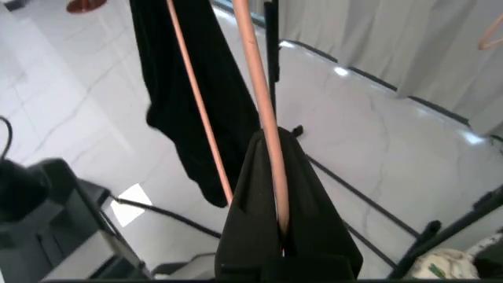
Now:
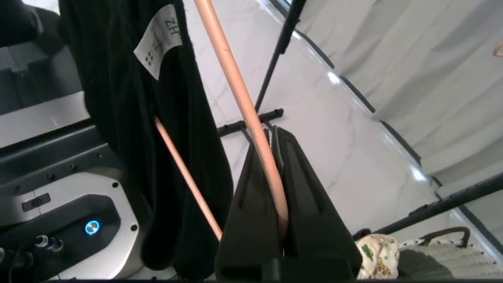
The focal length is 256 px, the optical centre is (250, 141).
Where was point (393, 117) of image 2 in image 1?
[419, 88]
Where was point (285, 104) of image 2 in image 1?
[302, 118]
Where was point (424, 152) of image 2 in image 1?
[468, 112]
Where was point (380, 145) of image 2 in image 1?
[417, 122]
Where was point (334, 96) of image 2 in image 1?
[348, 89]
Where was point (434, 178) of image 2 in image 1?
[494, 136]
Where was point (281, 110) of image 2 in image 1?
[300, 127]
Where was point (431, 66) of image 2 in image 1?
[438, 24]
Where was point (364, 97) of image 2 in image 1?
[380, 79]
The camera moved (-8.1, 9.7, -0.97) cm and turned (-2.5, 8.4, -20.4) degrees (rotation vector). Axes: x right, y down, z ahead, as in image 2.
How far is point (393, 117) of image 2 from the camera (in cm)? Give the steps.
Match in image 1: (419, 88)
Lens distortion: small
With the camera's turn undone = (419, 88) rotated by (2.5, -8.4, 20.4) degrees = (380, 133)
Parallax in y = 133 − 117 = 16 px
Pixels from centre = 133 − 141 = -8 px
Depth = (focal length × move down − pixels from centre × move ahead) / parallax = (256 × 9.7 − (-8) × (-0.97)) / 16 = (2483.2 − 7.76) / 16 = 2475.44 / 16 = 154.7 cm
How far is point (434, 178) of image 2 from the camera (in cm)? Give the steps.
Match in image 1: (494, 136)
Lens distortion: small
With the camera's turn undone = (494, 136) rotated by (2.5, -8.4, 20.4) degrees = (421, 196)
Parallax in y = 196 − 178 = 18 px
Pixels from centre = 196 − 141 = 55 px
Depth = (focal length × move down − pixels from centre × move ahead) / parallax = (256 × 9.7 − 55 × (-0.97)) / 18 = (2483.2 − (-53.35)) / 18 = 2536.55 / 18 = 140.9 cm
